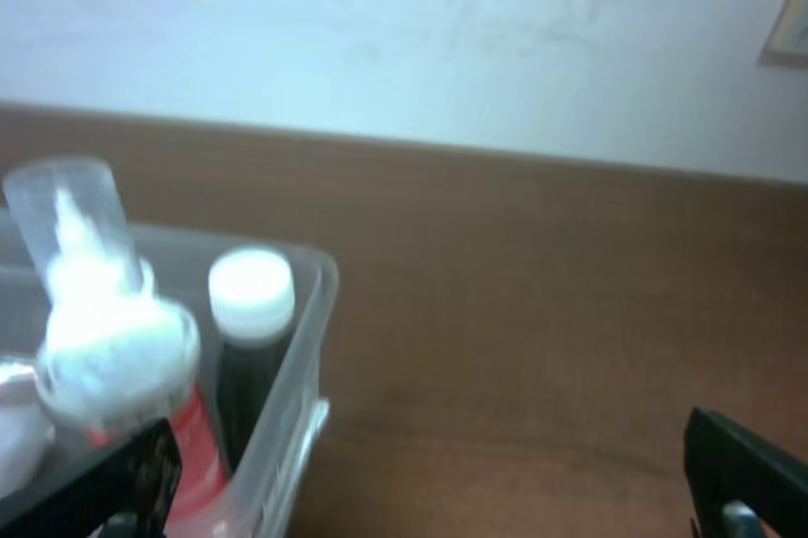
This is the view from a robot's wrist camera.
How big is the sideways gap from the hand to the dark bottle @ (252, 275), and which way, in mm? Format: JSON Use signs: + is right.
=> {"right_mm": -58}
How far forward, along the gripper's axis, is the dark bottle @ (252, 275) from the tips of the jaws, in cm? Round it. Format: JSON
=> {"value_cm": 9}
